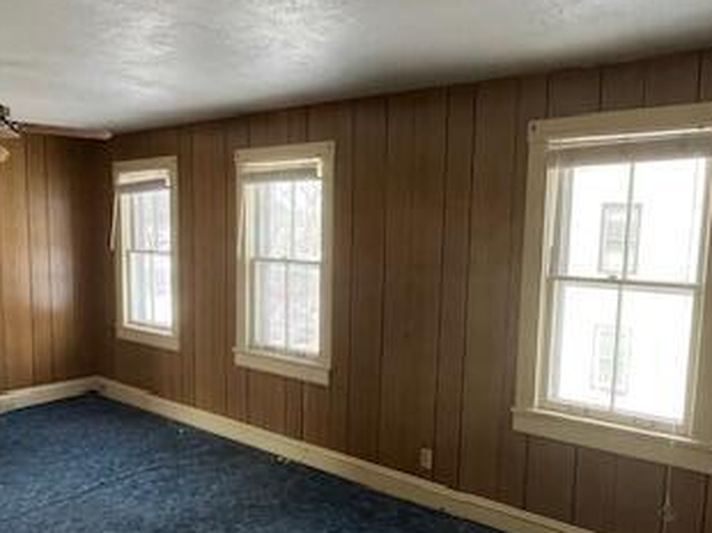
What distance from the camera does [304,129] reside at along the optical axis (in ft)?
13.5

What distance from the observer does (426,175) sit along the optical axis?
3526 mm

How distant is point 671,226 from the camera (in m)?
2.78

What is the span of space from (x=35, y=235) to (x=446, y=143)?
3919mm

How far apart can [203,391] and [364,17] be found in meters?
3.43

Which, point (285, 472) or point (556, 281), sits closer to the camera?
point (556, 281)

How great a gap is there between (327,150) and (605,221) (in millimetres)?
1816

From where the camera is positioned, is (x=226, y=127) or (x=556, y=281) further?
(x=226, y=127)

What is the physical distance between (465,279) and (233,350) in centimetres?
207

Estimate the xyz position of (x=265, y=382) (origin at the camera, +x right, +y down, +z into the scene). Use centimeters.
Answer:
(-67, 87, 441)

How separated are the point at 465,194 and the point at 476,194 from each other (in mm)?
70

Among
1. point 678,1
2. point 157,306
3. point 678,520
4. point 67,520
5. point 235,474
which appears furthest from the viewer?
point 157,306

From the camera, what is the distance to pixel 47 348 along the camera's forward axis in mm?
5517

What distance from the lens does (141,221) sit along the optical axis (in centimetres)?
542

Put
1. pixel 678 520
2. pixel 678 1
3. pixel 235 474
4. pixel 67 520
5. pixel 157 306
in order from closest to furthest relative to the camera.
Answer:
pixel 678 1 < pixel 678 520 < pixel 67 520 < pixel 235 474 < pixel 157 306

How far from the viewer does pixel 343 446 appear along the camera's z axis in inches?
155

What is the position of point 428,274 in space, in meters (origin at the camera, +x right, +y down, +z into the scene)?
(0.43, 0.06, 3.53)

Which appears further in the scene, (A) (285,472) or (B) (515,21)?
(A) (285,472)

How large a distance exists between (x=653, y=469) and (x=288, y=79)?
2.75m

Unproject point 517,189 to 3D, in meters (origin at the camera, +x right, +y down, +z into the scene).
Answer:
(0.86, -0.40, 3.19)

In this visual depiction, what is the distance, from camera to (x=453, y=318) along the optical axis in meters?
3.44

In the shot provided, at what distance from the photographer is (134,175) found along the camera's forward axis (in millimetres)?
5313

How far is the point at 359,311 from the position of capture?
152 inches
